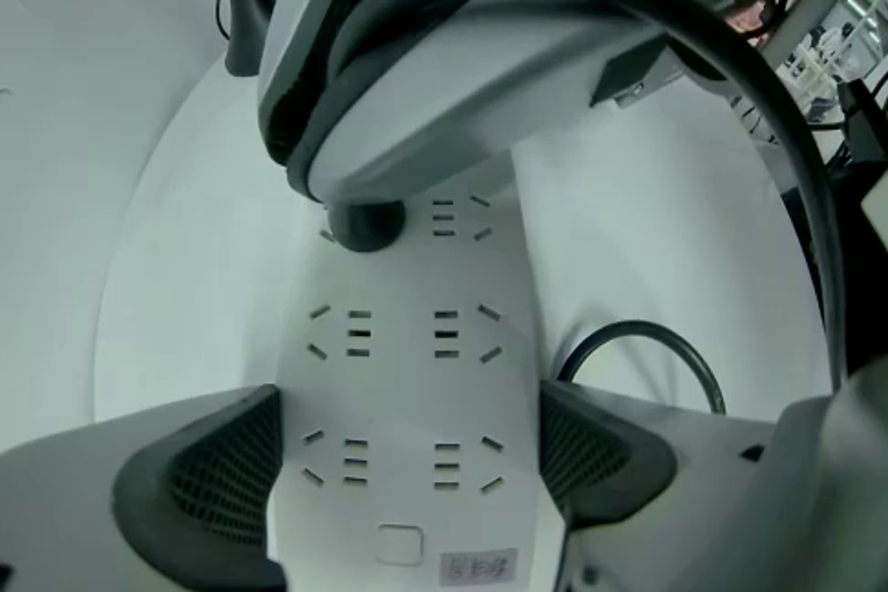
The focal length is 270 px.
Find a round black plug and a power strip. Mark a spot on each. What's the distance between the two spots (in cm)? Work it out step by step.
Round black plug: pixel (368, 225), depth ~ 10.6 cm
Power strip: pixel (401, 337), depth ~ 9.6 cm
Offset across the image ~ 4.3 cm
Depth offset = 10.6 - 9.6 = 1.0 cm
Distance = sqrt(offset across the image**2 + depth offset**2) = sqrt(4.3**2 + 1.0**2) = 4.4 cm
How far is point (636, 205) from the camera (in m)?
0.128
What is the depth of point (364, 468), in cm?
8.0
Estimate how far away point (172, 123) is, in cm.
18.0
